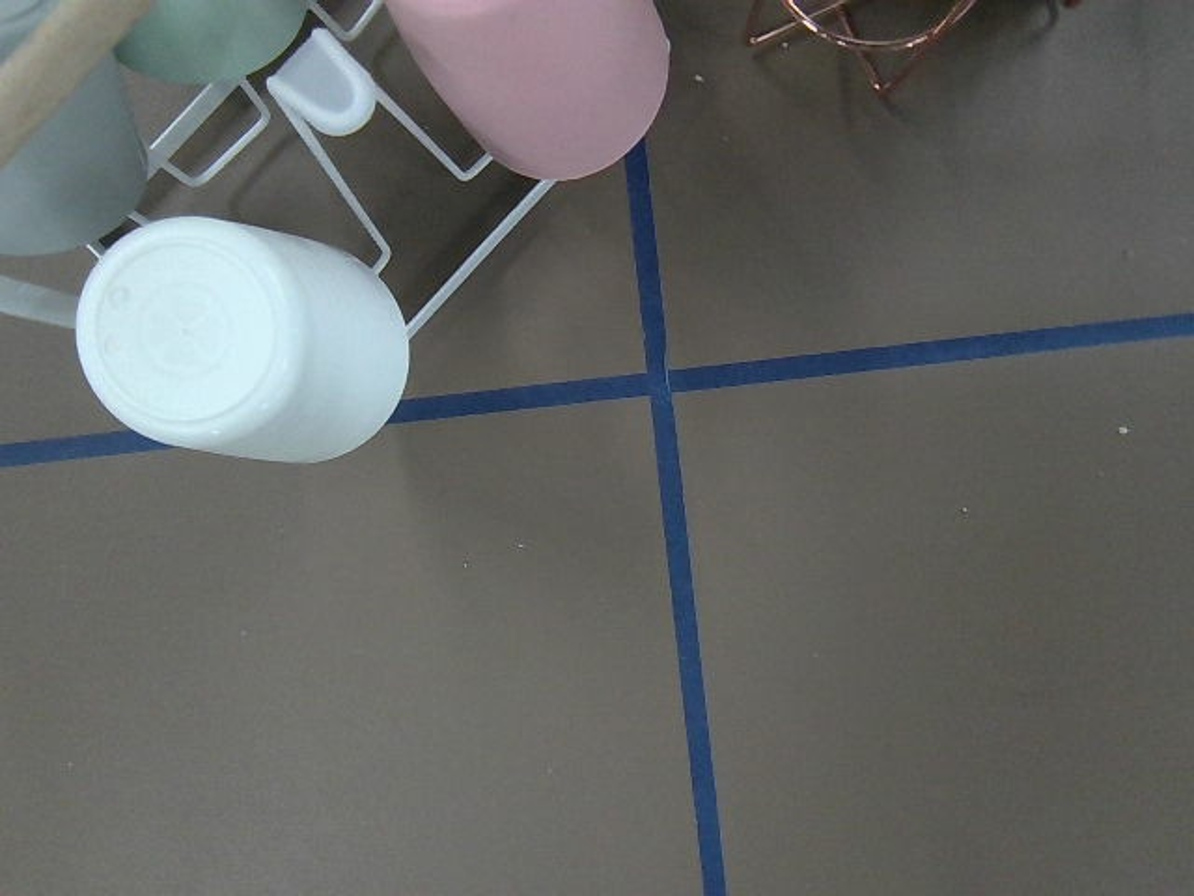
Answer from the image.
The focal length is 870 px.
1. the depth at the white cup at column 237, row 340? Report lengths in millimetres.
207 mm
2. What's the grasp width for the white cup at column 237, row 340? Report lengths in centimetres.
5.6 cm
